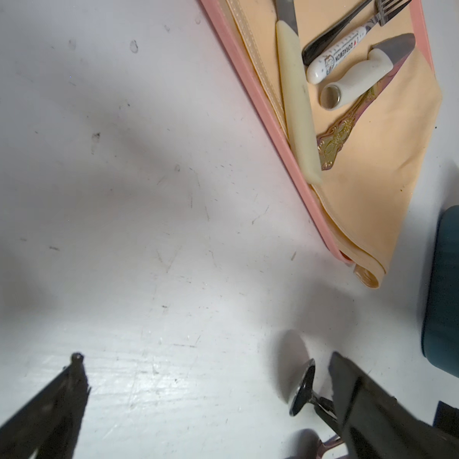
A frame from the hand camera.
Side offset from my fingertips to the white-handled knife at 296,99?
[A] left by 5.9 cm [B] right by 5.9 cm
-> [B] right by 5.9 cm
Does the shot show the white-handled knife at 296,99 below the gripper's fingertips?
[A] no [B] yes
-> [A] no
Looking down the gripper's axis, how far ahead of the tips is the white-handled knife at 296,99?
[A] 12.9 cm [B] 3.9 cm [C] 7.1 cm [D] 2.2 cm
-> [A] 12.9 cm
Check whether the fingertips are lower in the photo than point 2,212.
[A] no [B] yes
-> [B] yes
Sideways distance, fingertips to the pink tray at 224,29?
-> right by 0.9 cm
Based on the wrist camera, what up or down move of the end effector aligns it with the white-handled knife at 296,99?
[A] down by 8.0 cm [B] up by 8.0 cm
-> [B] up by 8.0 cm
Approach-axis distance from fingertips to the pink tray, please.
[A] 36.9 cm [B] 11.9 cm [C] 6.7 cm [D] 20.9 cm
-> [B] 11.9 cm
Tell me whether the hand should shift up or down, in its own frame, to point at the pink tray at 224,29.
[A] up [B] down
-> [A] up
